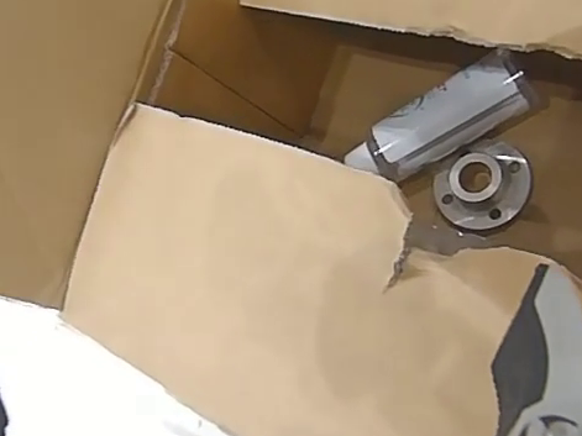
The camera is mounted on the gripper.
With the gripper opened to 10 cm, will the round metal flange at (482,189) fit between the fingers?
yes

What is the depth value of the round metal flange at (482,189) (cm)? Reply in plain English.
The depth of the round metal flange at (482,189) is 35.7 cm.

